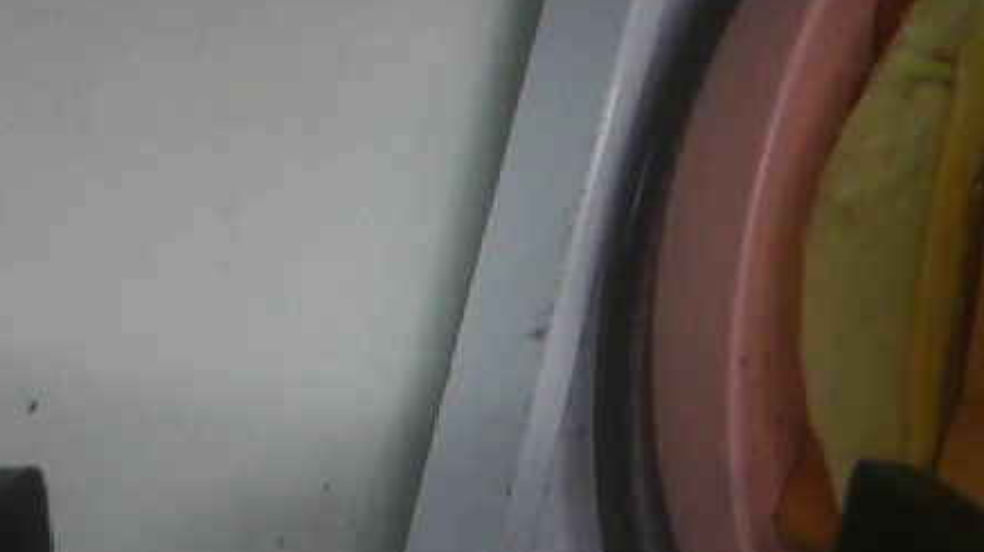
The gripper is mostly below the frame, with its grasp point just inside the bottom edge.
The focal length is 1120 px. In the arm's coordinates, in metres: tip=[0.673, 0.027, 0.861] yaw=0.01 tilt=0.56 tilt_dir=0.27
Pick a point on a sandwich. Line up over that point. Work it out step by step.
Sandwich: at (944, 273)
Spot straight below the gripper: (134, 309)
Gap right in the image ≈ 0.136 m
Gap up in the image ≈ 0.006 m
Image right, in the arm's axes = (cos(yaw), sin(yaw)) = (cos(0.01), sin(0.01)) = (1.000, 0.010)
Image up, in the arm's axes = (-sin(yaw), cos(yaw)) = (-0.010, 1.000)
Move = gap right × image right + gap up × image up = 0.136 × (1.000, 0.010) + 0.006 × (-0.010, 1.000) = (0.136, 0.007) m
Target = tip + move = (0.673, 0.027) + (0.136, 0.007) = (0.809, 0.034) m
Distance to move = √(0.136² + 0.007²) = 0.136 m
Already lined up (within 0.02 m)? 0.136 ≥ 0.02, so no
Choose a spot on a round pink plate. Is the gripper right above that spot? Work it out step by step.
Round pink plate: at (714, 321)
Spot straight below the gripper: (134, 309)
Gap right in the image ≈ 0.071 m
Gap up in the image ≈ 0.006 m
Image right, in the arm's axes = (cos(yaw), sin(yaw)) = (cos(0.01), sin(0.01)) = (1.000, 0.010)
Image up, in the arm's axes = (-sin(yaw), cos(yaw)) = (-0.010, 1.000)
Move = gap right × image right + gap up × image up = 0.071 × (1.000, 0.010) + 0.006 × (-0.010, 1.000) = (0.071, 0.007) m
Target = tip + move = (0.673, 0.027) + (0.071, 0.007) = (0.744, 0.034) m
Distance to move = √(0.071² + 0.007²) = 0.071 m
Lined up (within 0.02 m)? 0.071 ≥ 0.02, so no
